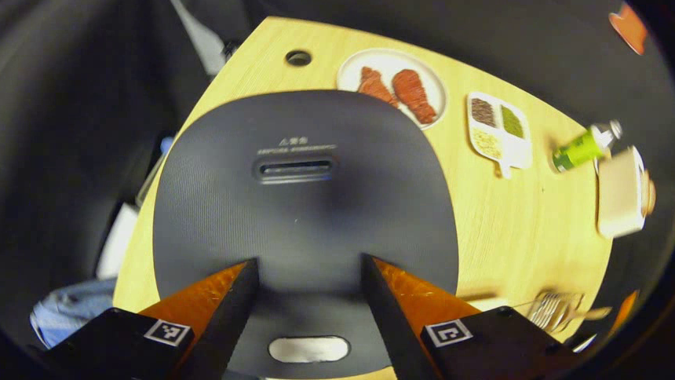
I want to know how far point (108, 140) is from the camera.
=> It's 544 mm away.
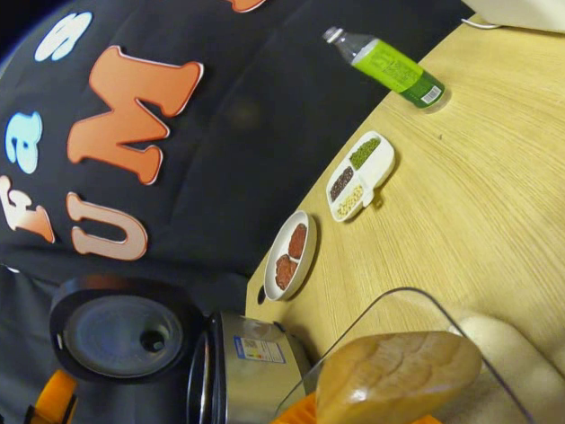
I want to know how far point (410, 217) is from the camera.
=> It's 323 mm away.
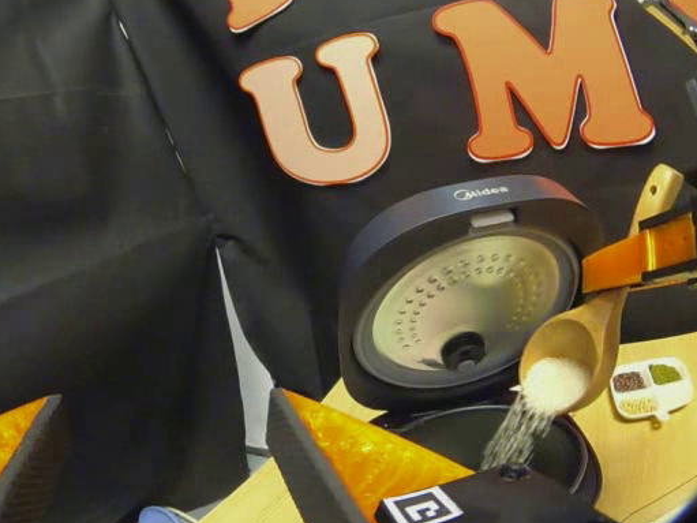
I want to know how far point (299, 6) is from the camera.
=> It's 742 mm away.
